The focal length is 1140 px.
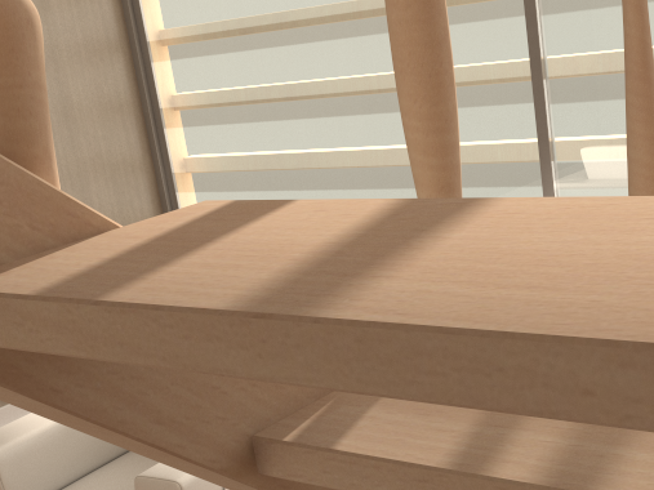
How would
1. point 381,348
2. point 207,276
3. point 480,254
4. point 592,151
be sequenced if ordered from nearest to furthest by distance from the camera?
point 381,348 < point 480,254 < point 207,276 < point 592,151

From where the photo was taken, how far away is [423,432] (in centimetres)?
76

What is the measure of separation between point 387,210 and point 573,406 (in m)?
0.27

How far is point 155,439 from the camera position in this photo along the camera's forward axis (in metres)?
0.73

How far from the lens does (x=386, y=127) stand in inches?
190

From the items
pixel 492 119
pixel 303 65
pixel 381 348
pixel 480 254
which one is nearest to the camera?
pixel 381 348

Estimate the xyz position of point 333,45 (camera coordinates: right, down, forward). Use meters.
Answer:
(0.03, -0.83, 4.89)

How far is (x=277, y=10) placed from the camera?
5.04m

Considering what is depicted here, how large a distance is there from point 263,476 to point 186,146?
4.90m

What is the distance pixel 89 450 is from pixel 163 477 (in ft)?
2.34

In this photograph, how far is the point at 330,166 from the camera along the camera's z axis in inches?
200

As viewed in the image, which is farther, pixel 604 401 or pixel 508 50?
pixel 508 50

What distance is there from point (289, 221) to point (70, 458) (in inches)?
114

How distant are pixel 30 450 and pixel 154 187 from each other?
105 inches

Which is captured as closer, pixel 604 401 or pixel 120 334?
pixel 604 401

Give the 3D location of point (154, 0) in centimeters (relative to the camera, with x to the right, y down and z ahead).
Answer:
(-81, -115, 551)

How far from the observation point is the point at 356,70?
4846mm

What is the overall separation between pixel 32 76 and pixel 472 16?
389cm

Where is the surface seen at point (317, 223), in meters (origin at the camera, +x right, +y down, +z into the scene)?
(0.00, -0.01, 0.62)

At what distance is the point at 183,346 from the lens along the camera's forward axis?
487 mm

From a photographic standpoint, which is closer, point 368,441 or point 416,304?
point 416,304

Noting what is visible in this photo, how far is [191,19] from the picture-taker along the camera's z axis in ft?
17.7

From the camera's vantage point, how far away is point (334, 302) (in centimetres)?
45
